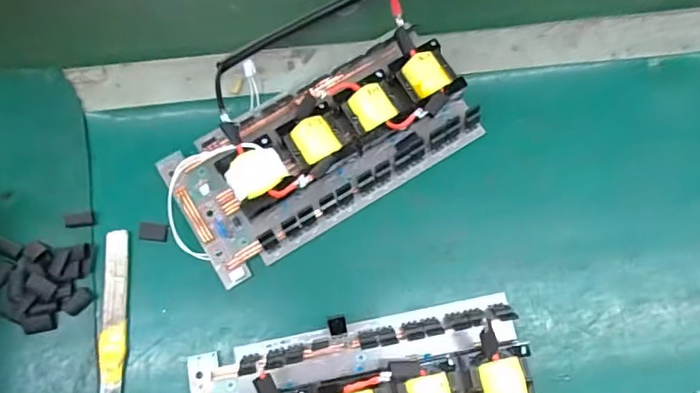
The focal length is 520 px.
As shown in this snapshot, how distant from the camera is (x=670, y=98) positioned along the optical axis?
20.72 inches

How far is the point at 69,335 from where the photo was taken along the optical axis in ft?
1.515

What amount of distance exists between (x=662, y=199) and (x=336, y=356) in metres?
0.352

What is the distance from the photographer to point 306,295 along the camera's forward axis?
479 millimetres

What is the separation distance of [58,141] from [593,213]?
525 mm

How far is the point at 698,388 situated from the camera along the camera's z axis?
45.7 centimetres

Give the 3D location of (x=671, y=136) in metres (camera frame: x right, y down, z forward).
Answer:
(0.323, -0.061, 0.517)

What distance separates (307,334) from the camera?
46.4cm

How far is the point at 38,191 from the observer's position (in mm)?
498

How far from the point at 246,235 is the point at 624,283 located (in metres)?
0.356

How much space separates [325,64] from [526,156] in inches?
8.70

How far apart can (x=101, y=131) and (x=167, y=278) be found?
0.527 ft

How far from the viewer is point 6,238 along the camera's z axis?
48.0cm

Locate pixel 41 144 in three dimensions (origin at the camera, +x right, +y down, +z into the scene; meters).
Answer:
(-0.301, -0.051, 0.503)

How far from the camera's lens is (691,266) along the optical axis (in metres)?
0.487

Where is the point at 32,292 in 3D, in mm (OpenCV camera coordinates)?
(-282, 86, 458)

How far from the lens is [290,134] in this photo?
0.460 meters

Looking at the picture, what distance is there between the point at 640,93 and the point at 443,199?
0.787 ft
